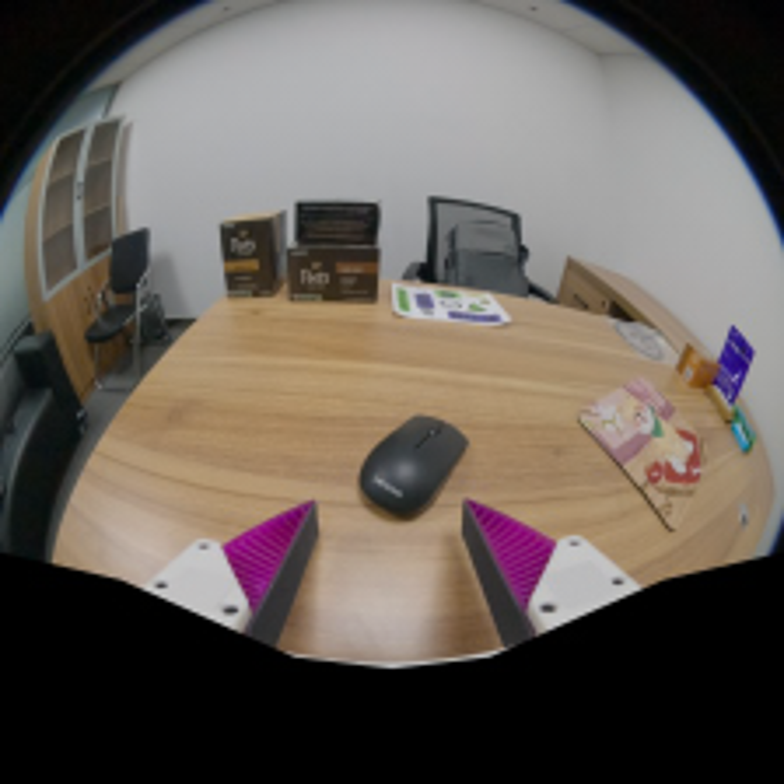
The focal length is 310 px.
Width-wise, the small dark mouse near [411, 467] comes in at 2.1 inches.
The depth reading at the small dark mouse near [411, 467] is 8.6 inches.
